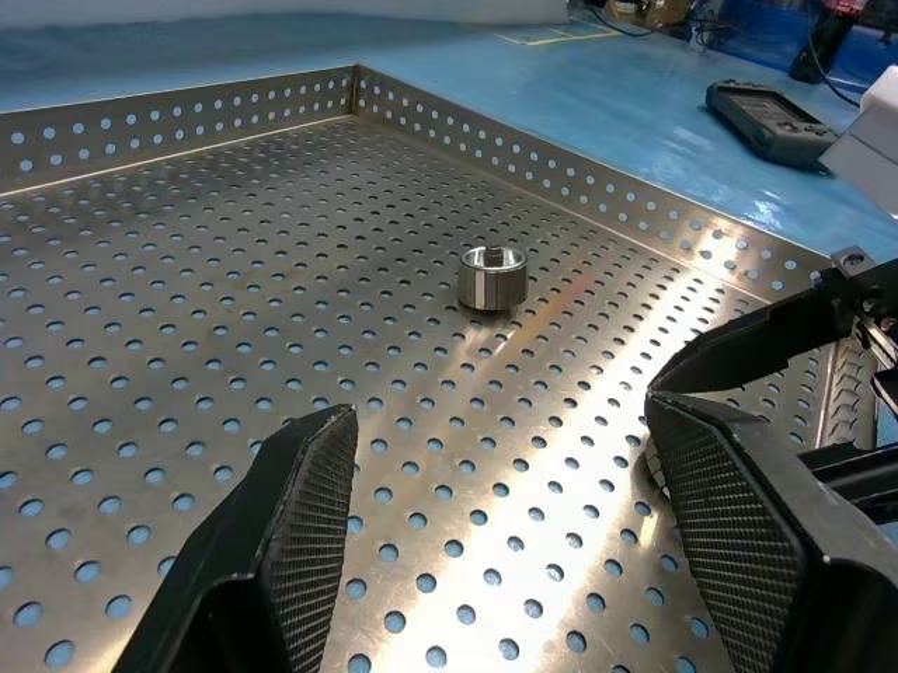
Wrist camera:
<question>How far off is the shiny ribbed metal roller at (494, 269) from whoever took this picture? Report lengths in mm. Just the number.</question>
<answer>259</answer>
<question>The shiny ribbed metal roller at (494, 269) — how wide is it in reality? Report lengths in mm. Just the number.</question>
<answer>33</answer>
